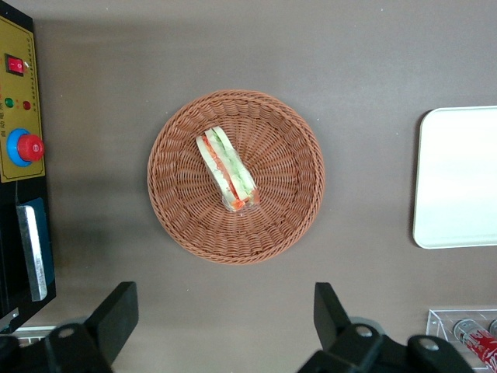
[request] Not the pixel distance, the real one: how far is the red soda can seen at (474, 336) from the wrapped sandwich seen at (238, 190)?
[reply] 55.6 cm
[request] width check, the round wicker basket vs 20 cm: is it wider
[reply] yes
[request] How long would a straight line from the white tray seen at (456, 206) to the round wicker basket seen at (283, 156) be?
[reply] 34.7 cm
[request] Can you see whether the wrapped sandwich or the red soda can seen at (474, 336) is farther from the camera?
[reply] the red soda can
